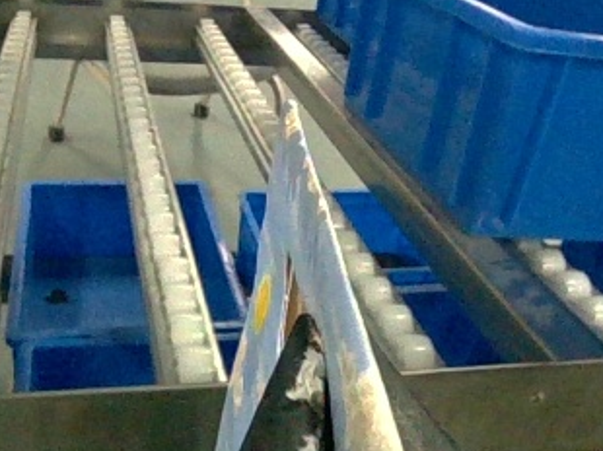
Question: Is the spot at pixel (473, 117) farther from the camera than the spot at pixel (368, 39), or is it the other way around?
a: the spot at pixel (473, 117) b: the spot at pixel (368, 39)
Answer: b

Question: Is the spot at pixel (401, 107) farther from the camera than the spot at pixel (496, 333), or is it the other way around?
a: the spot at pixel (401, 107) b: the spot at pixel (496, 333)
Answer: a

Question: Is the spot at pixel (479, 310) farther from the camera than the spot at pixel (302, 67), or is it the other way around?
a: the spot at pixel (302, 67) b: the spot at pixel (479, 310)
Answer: a

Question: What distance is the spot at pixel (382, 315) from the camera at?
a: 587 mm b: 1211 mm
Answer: a

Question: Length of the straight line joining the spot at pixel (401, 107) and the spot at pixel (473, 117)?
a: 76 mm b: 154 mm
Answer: b

